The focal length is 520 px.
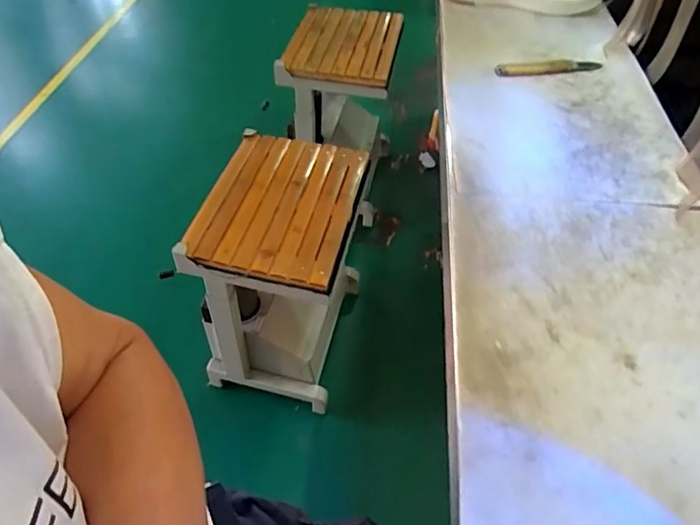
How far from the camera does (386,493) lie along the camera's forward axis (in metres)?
1.255

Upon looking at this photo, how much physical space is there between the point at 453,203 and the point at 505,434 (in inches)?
10.77

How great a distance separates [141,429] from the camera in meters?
0.332

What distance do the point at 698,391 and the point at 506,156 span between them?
336mm

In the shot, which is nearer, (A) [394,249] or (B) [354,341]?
(B) [354,341]

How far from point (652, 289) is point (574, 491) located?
0.781 ft

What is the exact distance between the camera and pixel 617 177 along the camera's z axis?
67.9 cm

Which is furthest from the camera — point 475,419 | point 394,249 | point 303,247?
point 394,249

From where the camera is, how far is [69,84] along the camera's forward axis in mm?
2374

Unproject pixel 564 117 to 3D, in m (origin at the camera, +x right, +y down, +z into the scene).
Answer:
(0.304, -0.208, 0.753)

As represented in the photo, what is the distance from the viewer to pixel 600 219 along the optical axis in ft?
2.057

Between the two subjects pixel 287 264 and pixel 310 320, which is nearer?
pixel 287 264

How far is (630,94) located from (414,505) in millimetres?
957

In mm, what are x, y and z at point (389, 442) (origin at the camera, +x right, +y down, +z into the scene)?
(87, 411, 1245)

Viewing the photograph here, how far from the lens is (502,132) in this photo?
2.373 feet

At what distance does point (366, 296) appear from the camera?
1.455 m

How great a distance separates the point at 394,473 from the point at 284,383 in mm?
331

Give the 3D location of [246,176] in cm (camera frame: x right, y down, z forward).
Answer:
(-21.5, -17.8, 106.3)

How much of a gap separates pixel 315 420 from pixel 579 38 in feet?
3.148

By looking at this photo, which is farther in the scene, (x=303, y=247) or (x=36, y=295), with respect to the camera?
(x=303, y=247)

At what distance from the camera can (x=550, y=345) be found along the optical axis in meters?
0.519

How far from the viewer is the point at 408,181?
73.89 inches

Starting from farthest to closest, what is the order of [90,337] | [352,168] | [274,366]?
[274,366]
[352,168]
[90,337]
